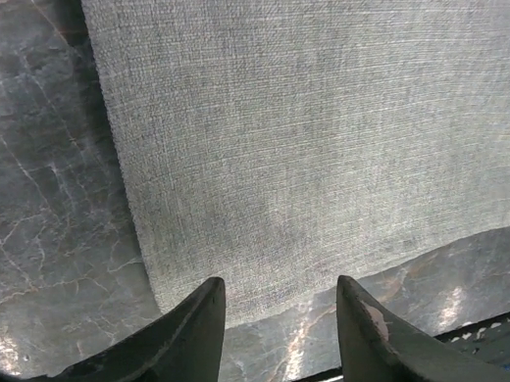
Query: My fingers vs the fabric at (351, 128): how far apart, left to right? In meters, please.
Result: 0.030 meters right.
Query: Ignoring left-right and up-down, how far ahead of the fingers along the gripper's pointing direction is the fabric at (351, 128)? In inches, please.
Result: 2.4 inches.
